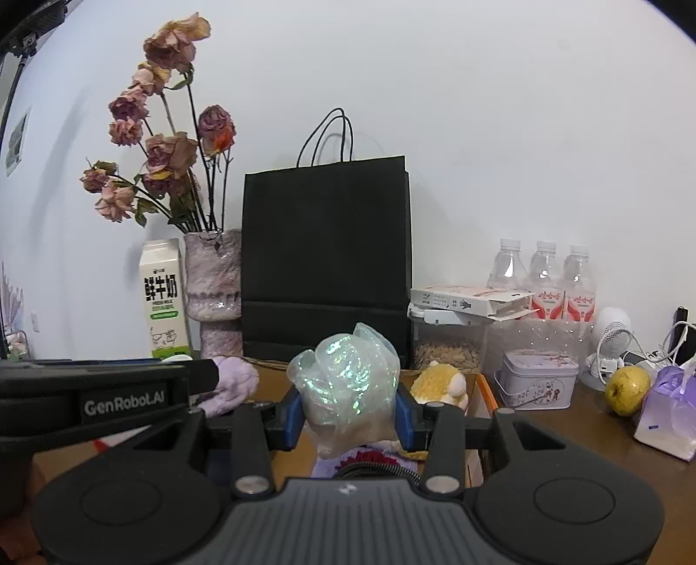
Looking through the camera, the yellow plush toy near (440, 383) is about 300 millimetres away.
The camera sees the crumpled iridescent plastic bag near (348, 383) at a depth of 127 millimetres.
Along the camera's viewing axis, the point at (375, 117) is 477 millimetres out.
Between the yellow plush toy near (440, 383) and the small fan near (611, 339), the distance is 334 millimetres.
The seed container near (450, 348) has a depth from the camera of 433 millimetres.
